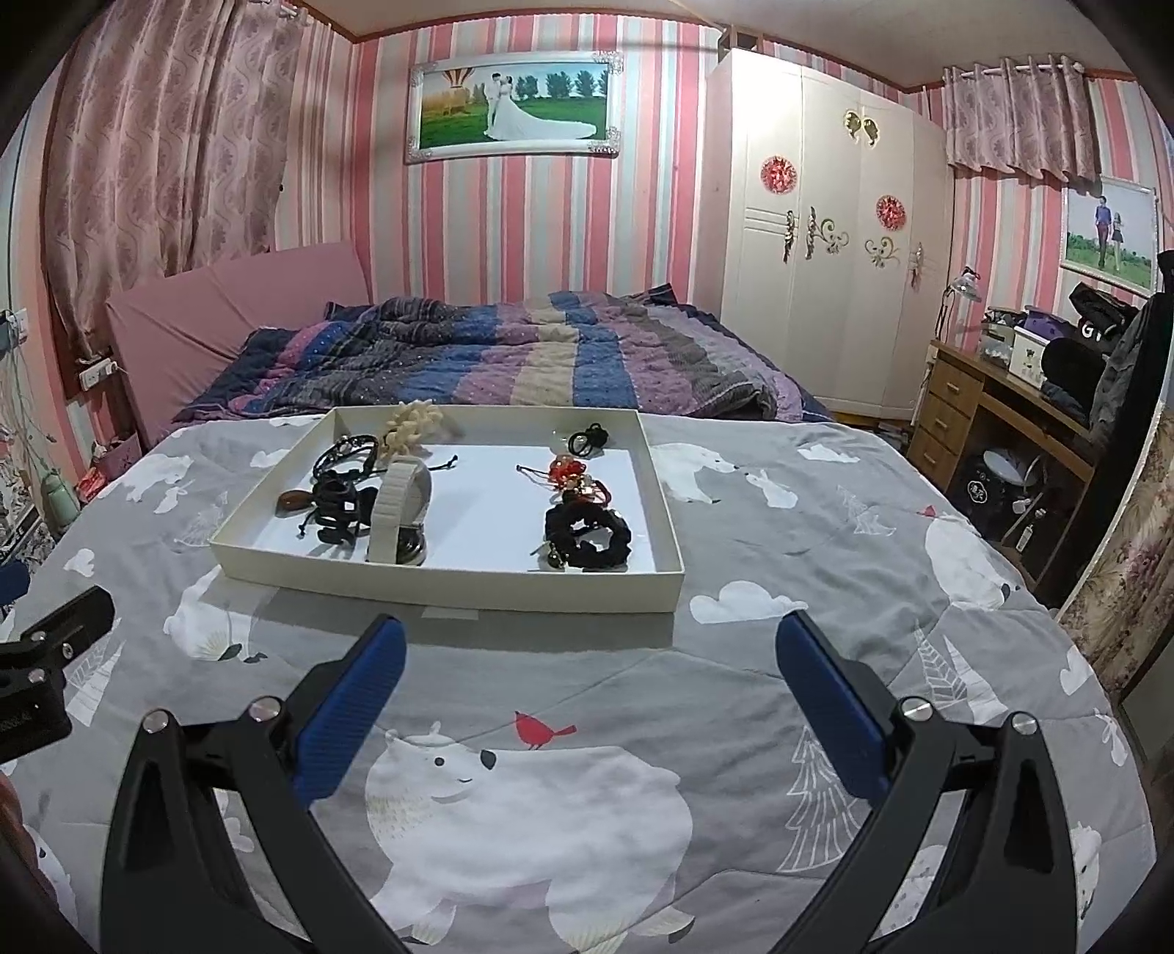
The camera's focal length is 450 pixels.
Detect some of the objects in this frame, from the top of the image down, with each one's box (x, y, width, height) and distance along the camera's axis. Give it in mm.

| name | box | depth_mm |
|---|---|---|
| white wardrobe | [694, 51, 258, 367] | 1871 |
| striped quilt | [175, 292, 631, 131] | 1536 |
| white shallow box | [211, 406, 473, 207] | 337 |
| black hair tie | [568, 423, 41, 35] | 437 |
| black hair tie | [545, 492, 87, 77] | 310 |

